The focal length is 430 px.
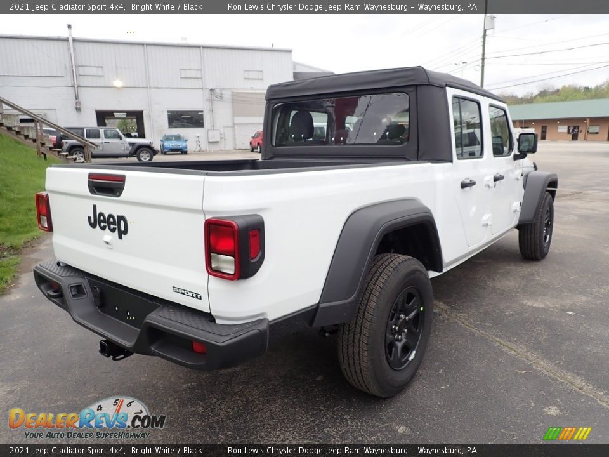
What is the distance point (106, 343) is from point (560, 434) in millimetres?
2518

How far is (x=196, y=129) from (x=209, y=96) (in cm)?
278

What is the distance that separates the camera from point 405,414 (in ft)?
8.08

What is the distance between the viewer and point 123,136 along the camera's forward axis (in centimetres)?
2133

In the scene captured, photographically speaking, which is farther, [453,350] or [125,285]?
[453,350]

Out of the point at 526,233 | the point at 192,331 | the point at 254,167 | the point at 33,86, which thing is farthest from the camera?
the point at 33,86

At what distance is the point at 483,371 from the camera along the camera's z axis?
9.48 feet

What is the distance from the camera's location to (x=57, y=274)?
2.62 meters

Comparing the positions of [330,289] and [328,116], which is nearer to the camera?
[330,289]

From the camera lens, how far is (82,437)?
7.73 ft

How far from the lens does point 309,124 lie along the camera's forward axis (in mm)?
3875

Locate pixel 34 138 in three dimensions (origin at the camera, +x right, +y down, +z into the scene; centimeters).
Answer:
(-899, -301, 1434)

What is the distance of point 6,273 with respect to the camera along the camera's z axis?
4996 millimetres

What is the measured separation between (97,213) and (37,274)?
2.51 ft

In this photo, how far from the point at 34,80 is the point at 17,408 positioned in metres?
33.9

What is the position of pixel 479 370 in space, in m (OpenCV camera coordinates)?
(1.18, 0.96, 2.90)

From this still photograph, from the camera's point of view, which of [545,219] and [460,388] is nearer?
[460,388]

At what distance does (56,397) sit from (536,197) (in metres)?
4.92

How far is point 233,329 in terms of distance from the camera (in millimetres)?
1854

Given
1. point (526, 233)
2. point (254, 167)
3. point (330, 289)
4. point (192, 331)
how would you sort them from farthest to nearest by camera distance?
point (526, 233) > point (254, 167) > point (330, 289) > point (192, 331)

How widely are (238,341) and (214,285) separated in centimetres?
26

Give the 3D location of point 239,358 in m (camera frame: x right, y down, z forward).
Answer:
(-0.28, 0.55, 1.83)

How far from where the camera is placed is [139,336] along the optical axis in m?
2.01
